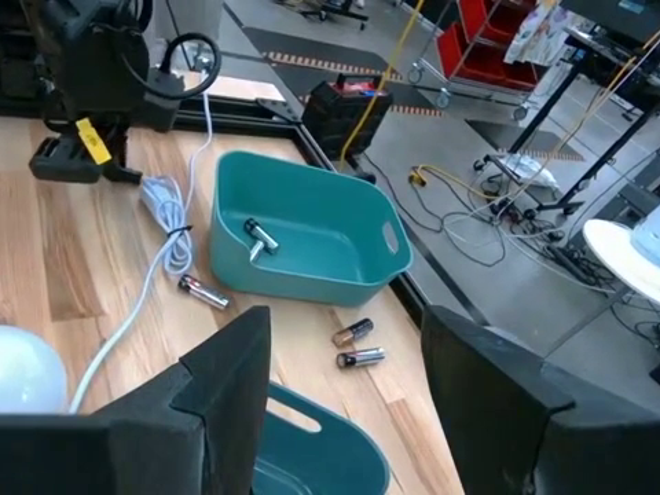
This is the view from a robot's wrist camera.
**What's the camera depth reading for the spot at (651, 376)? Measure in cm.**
About 227.9cm.

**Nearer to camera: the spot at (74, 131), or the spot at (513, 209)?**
The spot at (74, 131).

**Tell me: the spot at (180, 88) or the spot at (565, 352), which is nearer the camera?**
The spot at (180, 88).

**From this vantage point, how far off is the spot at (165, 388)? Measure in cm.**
About 6.4cm.

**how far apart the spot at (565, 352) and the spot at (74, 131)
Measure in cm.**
About 227.0cm.

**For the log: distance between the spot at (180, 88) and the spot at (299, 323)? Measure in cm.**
About 25.7cm.

